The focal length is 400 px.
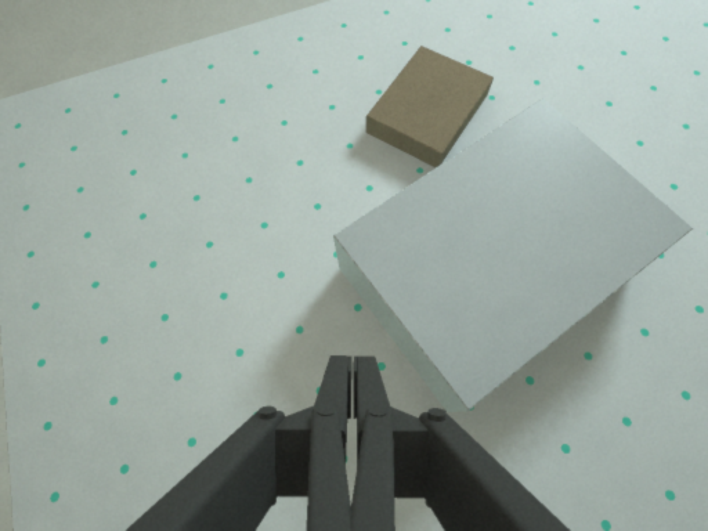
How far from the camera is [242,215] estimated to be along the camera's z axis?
328 mm

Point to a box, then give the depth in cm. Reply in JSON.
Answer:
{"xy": [502, 252], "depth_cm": 24.3}

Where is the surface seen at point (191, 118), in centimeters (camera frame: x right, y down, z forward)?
(-14.7, -13.3, 36.5)

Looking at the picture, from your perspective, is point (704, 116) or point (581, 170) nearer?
point (581, 170)

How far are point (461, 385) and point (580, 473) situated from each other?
0.12 meters

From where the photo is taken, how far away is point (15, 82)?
5.043 feet

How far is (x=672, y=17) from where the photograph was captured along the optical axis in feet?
1.27

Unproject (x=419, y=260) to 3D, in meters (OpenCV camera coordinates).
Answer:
(0.040, -0.003, 0.243)

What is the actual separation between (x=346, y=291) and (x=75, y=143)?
280 millimetres

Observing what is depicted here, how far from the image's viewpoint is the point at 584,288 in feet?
0.77

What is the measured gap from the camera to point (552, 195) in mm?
255

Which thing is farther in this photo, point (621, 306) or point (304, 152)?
point (304, 152)

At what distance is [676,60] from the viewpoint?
0.37 meters

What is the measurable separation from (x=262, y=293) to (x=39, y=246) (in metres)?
0.19

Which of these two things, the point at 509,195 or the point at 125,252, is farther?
the point at 125,252

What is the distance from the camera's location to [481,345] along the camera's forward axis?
22.4cm

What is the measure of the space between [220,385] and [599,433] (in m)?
0.26

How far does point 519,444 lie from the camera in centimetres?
26.2
